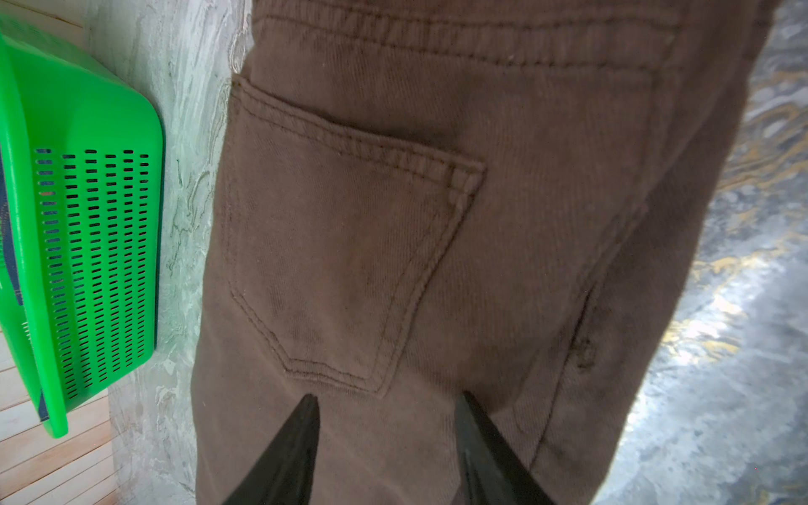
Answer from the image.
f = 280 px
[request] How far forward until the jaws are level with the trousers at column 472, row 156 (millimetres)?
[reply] 23 mm.
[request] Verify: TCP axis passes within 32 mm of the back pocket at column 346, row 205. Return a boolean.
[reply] False
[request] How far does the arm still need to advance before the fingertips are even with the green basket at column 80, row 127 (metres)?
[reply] 0.154 m.
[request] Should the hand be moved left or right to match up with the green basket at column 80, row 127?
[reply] Left.
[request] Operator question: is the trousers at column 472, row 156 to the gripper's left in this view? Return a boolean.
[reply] False
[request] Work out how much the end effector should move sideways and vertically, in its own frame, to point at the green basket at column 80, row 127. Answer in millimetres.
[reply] Left: 212 mm, up: 69 mm.
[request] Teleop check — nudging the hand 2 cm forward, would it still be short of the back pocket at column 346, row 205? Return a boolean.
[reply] True
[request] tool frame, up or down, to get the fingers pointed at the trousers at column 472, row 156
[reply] Up.
